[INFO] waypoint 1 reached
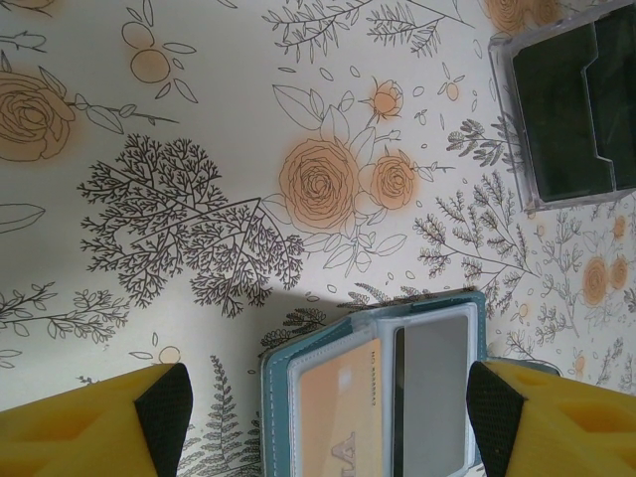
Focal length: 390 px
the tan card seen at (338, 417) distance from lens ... 153mm
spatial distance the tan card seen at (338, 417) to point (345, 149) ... 113mm
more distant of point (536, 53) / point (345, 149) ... point (536, 53)
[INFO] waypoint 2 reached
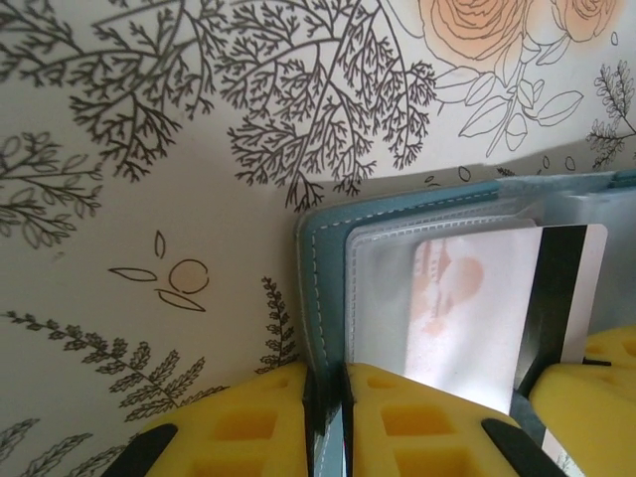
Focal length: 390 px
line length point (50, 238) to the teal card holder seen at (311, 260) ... 46mm
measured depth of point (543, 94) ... 106mm
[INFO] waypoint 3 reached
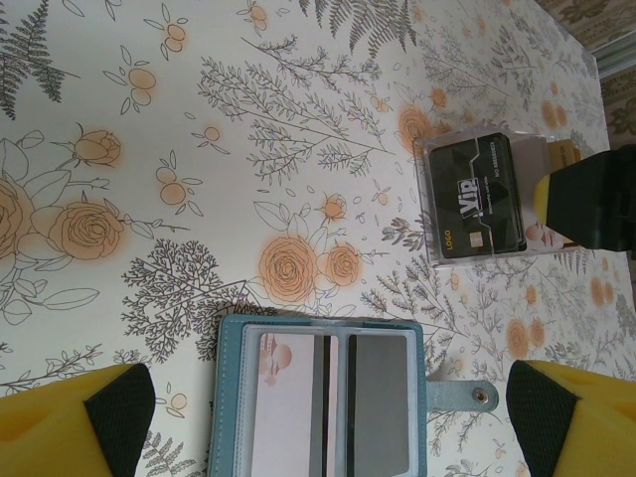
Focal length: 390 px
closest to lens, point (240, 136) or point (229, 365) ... point (229, 365)
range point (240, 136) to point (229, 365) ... 127mm
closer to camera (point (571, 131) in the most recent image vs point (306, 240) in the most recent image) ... point (306, 240) in the most recent image
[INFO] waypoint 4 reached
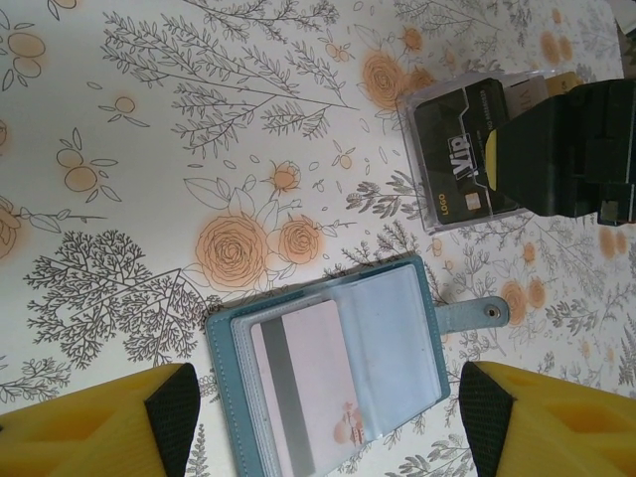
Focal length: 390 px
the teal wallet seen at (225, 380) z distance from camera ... 192mm
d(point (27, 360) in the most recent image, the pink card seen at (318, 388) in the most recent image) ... 135mm
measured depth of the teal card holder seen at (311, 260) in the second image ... 80mm
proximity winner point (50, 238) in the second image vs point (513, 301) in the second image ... point (50, 238) in the second image
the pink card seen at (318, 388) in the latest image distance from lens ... 213mm
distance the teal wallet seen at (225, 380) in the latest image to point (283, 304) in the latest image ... 48mm
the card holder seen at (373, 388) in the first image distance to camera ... 172mm
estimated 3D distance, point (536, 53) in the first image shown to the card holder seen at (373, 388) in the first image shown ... 202mm
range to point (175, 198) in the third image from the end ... 68mm
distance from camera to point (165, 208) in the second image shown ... 68mm
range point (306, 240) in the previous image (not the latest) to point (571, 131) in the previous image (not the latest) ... 487mm
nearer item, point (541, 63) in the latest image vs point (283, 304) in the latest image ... point (283, 304) in the latest image
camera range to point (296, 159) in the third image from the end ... 77mm
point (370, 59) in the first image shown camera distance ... 179mm
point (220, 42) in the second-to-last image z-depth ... 228mm
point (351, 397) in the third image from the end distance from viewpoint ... 74mm
